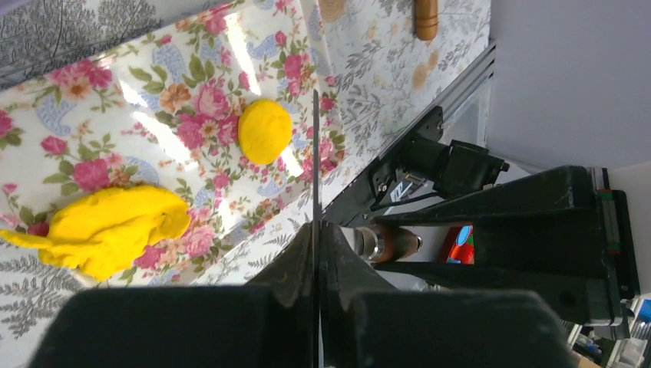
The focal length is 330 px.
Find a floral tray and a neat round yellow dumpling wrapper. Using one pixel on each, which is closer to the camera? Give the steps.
Floral tray: pixel (120, 122), depth ≈ 24.5 cm
Neat round yellow dumpling wrapper: pixel (265, 120), depth ≈ 32.4 cm
Depths: 24.5 < 32.4
Closer: floral tray
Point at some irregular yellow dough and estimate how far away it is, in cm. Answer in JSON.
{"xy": [118, 220], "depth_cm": 25.7}
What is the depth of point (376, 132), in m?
0.484
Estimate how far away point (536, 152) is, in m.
0.763
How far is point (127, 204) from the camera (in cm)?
25.8
